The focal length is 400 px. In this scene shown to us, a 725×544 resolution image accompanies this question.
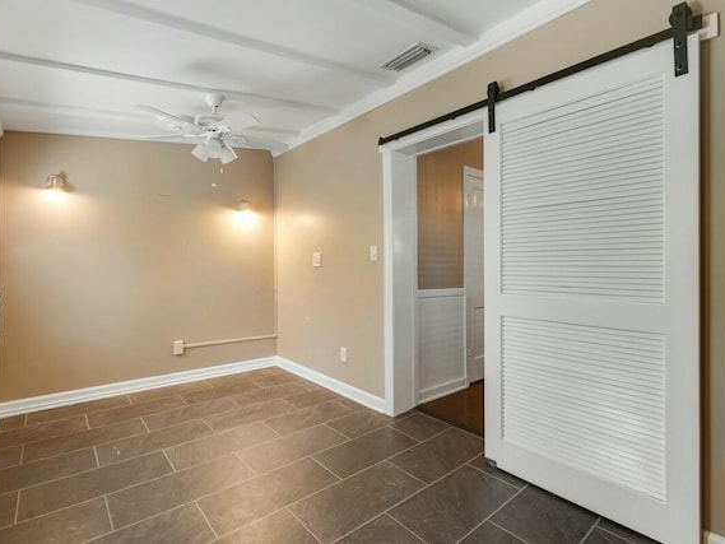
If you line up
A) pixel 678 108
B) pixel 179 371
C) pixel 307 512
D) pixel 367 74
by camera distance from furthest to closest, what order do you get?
1. pixel 179 371
2. pixel 367 74
3. pixel 307 512
4. pixel 678 108

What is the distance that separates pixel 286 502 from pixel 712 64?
2.71 metres

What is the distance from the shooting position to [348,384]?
11.7ft

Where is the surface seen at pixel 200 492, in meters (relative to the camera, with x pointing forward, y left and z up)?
(2.11, 0.87, -1.19)

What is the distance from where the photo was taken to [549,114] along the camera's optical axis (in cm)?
205

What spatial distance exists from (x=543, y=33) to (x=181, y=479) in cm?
315

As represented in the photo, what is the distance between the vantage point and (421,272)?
3420 millimetres

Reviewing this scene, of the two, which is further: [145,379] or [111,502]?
[145,379]

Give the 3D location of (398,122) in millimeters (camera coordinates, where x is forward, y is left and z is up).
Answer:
(3015, -269, 1134)

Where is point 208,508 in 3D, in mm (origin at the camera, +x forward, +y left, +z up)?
(1967, 776, -1191)

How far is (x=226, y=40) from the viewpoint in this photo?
88.2 inches

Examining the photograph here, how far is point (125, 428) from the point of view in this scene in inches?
116

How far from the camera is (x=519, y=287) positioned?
7.20 ft

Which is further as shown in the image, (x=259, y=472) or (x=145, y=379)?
(x=145, y=379)

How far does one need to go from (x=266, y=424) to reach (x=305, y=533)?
50.8 inches

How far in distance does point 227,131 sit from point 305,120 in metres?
0.89

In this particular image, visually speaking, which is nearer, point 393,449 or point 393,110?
point 393,449

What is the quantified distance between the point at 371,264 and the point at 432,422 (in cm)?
132

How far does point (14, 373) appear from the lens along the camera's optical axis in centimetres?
333

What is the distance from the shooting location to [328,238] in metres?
3.78

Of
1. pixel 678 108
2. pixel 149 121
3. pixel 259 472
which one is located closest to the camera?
pixel 678 108

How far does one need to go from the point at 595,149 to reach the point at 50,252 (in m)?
4.21

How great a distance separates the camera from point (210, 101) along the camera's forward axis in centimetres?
296
